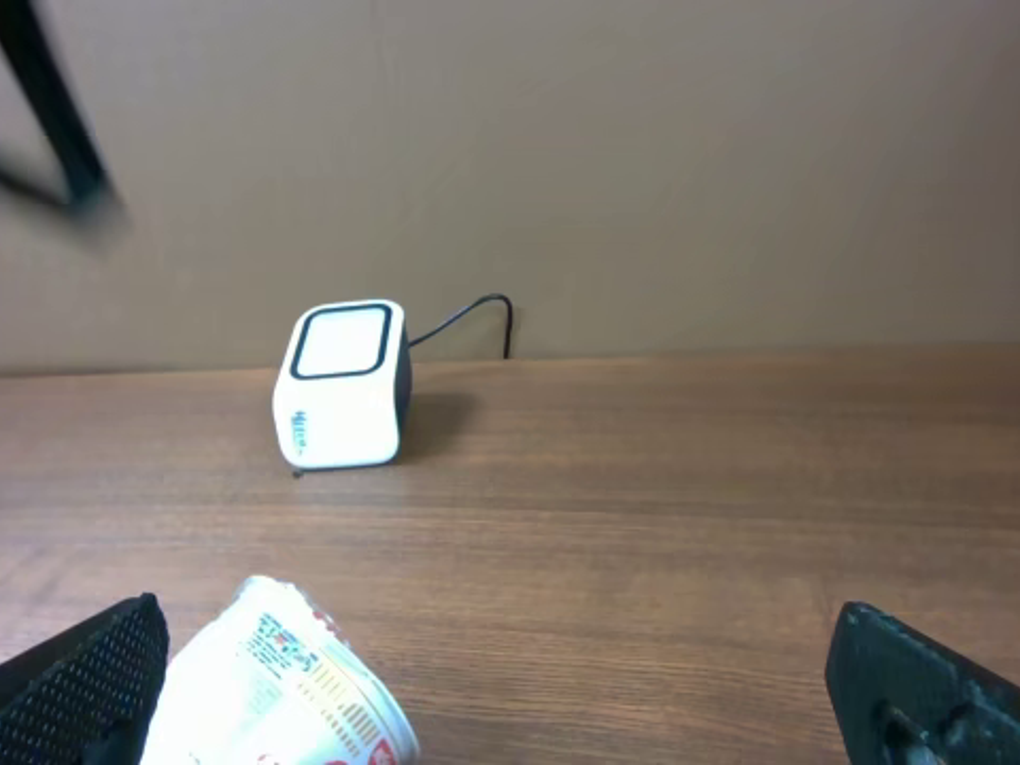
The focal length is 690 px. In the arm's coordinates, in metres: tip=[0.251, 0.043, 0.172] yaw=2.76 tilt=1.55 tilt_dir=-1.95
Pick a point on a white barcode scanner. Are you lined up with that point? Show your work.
White barcode scanner: pixel (345, 379)
Going straight down, the gripper lands: below the picture
Gap right in the picture ≈ -0.127 m
Gap up in the picture ≈ 0.373 m
Picture right, in the arm's axes = (cos(yaw), sin(yaw)) = (cos(2.76), sin(2.76)) = (-0.928, 0.372)
Picture up, in the arm's axes = (-sin(yaw), cos(yaw)) = (-0.372, -0.928)
Move = gap right * picture right + gap up * picture up = -0.127 * (-0.928, 0.372) + 0.373 * (-0.372, -0.928) = (-0.021, -0.393) m
New position = tip + move = (0.251, 0.043) + (-0.021, -0.393) = (0.230, -0.350) m
Length of the move = sqrt((-0.021)^2 + (-0.393)^2) = 0.394 m
Lined up (within 0.02 m)? 0.394 >= 0.02, so no
